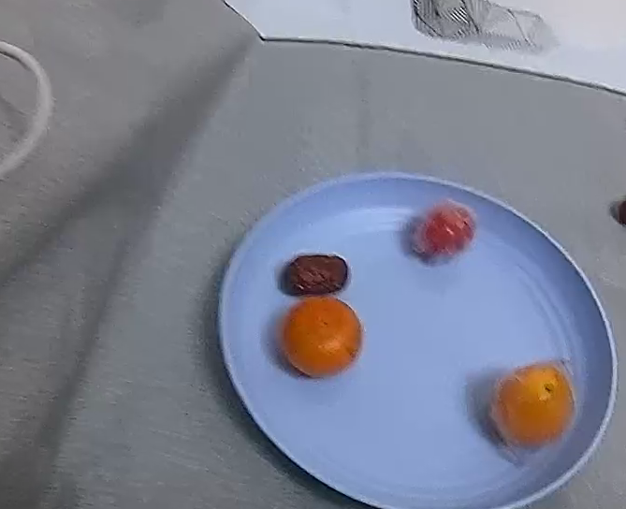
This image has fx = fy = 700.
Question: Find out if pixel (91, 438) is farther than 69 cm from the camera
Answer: no

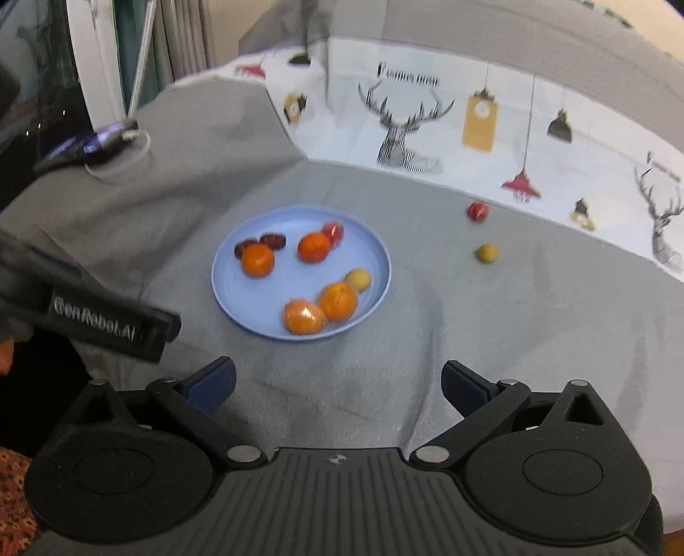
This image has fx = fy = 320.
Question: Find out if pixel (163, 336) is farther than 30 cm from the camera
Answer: no

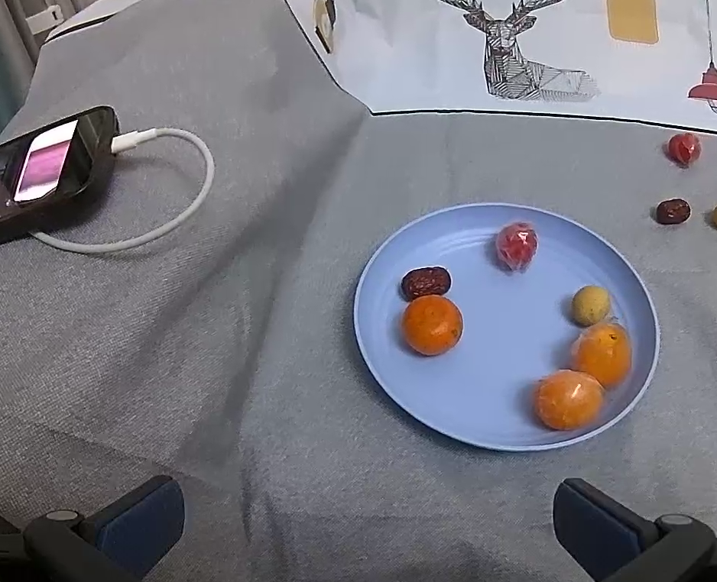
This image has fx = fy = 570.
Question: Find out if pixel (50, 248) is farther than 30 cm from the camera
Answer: no

